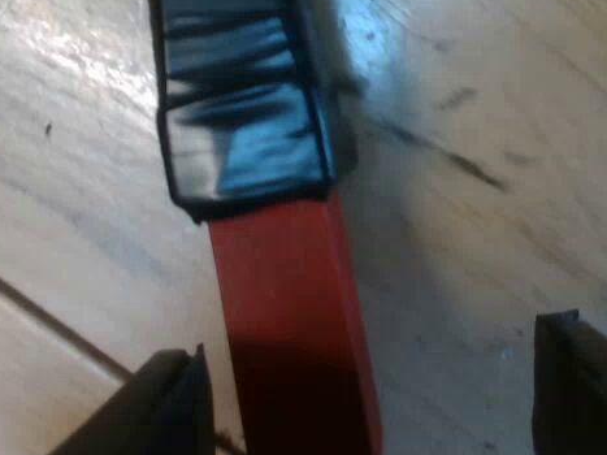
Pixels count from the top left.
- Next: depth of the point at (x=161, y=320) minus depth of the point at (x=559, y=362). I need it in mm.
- 49 millimetres.
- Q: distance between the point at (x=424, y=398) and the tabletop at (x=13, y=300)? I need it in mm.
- 81 millimetres.
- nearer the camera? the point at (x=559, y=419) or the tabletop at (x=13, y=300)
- The point at (x=559, y=419).
